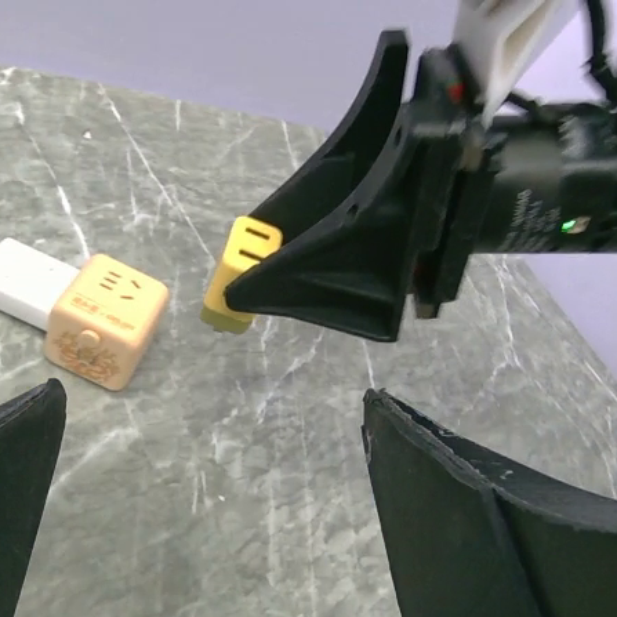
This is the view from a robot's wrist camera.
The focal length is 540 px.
In gripper-forward terms, how far away is the yellow plug from the tips? Answer in inches.
Answer: 4.8
Checking alignment with the yellow plug: does the arm go left or right?
Answer: right
Can you tell me the distance from the gripper's fingers to the white plug block located at (20,282)? Answer in inches.
Answer: 9.3
